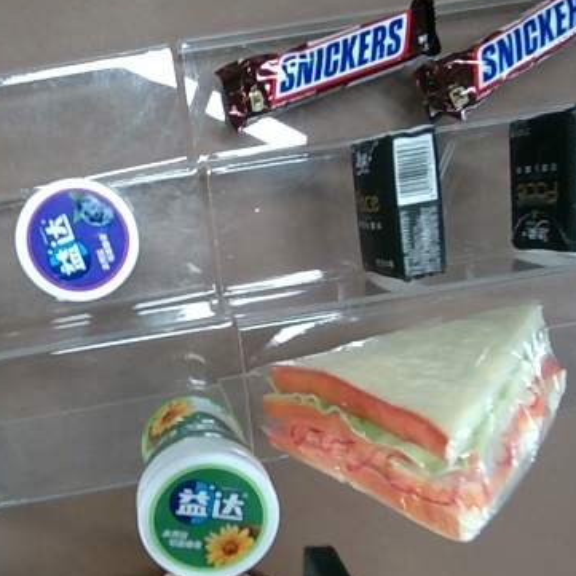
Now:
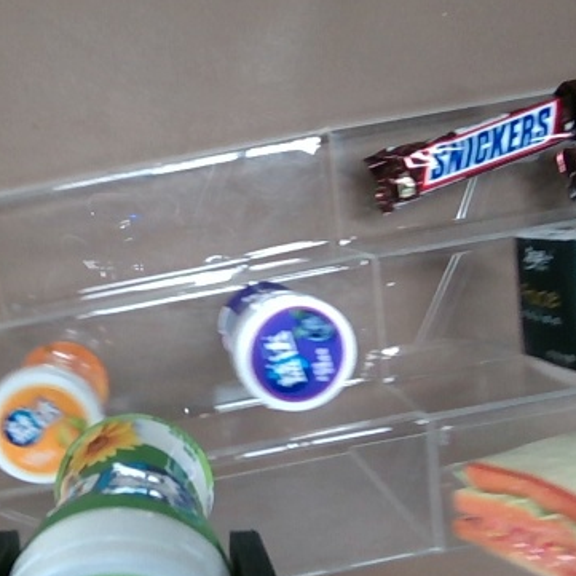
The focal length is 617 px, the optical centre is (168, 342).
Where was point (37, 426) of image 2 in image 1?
out of view
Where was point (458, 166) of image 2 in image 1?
[308, 79]
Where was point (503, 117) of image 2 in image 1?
[354, 28]
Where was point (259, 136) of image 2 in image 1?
[115, 49]
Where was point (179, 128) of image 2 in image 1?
[33, 40]
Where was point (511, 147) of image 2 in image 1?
[362, 60]
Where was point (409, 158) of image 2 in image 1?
[258, 70]
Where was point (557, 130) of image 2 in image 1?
[410, 43]
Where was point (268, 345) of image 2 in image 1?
[49, 229]
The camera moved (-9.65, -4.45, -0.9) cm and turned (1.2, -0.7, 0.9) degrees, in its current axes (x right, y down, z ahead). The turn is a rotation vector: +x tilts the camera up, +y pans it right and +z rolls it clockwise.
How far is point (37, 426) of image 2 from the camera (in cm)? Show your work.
In image 1: out of view, so can't triangulate
Estimated depth ≈ 28.3 cm
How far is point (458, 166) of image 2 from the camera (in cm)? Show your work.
In image 1: (308, 79)
Lens distortion: small
With the camera's turn undone = (308, 79) rotated by (-1.2, 0.7, -0.9) degrees = (311, 91)
Shift in x = 311 − 458 = -147 px
Pixels from centre = 311 − 168 = 143 px
Depth = (focal length × move right − pixels from centre × move ahead) ÷ shift = (617 × (-9.65) − 143 × (-0.9)) ÷ (-147) = (-5954.05 − (-128.7)) ÷ (-147) = -5825.35 ÷ (-147) = 39.6 cm
